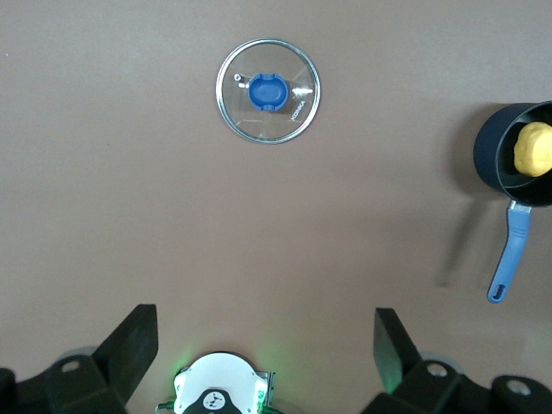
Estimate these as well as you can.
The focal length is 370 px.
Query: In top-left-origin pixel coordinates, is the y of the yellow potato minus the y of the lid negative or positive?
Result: Positive
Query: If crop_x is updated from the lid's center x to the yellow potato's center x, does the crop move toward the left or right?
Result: Right
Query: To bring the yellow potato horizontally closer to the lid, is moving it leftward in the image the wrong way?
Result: No
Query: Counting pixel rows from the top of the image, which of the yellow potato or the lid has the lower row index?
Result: The lid
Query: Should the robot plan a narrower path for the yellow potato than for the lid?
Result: Yes
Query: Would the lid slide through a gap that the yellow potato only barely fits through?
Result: No
